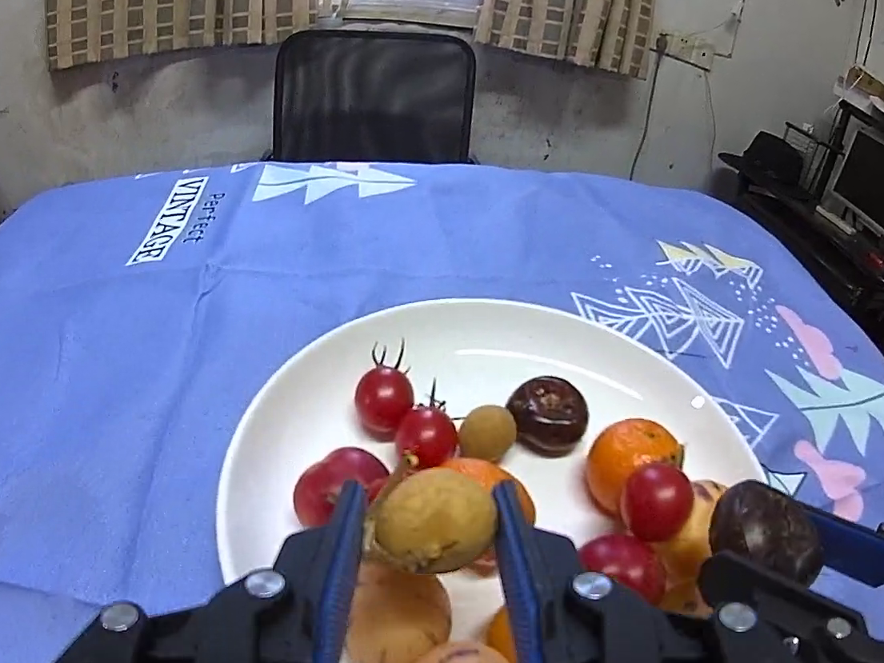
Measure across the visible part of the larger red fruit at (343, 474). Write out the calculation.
True size ≈ 3.7 cm
Edges: (295, 511), (371, 454)
Apparent size = √((371 − 295)² + (511 − 454)²) = 95 px
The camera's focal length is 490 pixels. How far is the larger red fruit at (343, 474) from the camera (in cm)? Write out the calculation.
Distance = focal length × true size ÷ apparent size = 490 × 3.7 ÷ 95 = 19.1 cm
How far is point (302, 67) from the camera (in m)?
0.866
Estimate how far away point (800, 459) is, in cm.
25.6
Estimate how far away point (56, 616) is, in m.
0.144
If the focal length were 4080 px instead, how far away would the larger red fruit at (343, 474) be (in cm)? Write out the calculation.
Distance = focal length × true size ÷ apparent size = 4080 × 3.7 ÷ 95 = 158.9 cm
